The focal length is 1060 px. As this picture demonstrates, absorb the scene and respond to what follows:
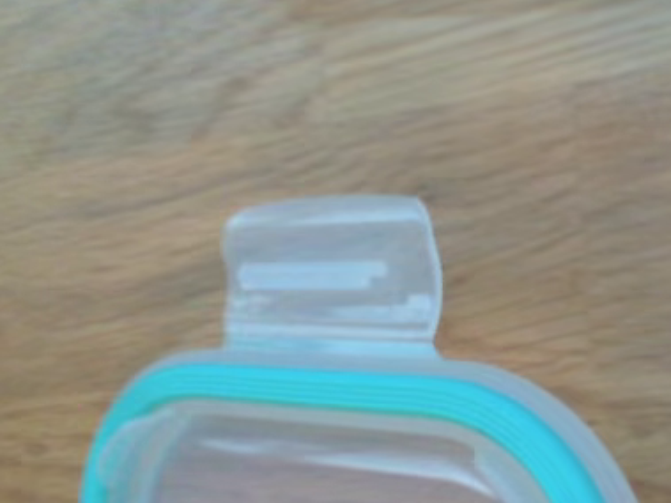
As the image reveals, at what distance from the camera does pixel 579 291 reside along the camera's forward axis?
7.16 inches

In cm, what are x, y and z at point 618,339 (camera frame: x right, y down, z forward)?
(4.8, 1.5, 17.8)

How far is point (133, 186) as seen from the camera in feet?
0.767

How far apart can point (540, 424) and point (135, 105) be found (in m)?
0.112

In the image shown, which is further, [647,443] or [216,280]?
[216,280]

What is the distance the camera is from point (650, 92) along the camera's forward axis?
0.176m

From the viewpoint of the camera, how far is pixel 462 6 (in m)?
0.195

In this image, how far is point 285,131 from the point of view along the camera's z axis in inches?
8.43

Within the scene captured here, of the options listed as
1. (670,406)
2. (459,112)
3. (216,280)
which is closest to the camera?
(670,406)

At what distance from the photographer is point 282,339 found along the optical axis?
212 mm

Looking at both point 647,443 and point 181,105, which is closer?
point 647,443

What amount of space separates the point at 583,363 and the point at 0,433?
0.457 feet

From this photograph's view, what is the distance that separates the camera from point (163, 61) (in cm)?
23.0

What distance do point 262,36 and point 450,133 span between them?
0.155 feet

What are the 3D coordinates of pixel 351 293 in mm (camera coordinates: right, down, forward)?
(3, 8, 204)

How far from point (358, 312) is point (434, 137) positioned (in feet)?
0.120

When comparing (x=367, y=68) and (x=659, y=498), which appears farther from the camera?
(x=367, y=68)

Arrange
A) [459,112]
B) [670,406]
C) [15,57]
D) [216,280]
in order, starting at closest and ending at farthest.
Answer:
[670,406] < [459,112] < [216,280] < [15,57]

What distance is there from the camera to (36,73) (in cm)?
24.9

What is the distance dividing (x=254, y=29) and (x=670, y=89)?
87 mm

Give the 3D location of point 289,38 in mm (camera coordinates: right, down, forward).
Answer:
(-9, -43, 214)

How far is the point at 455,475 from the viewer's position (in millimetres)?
192

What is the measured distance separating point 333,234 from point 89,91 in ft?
0.231
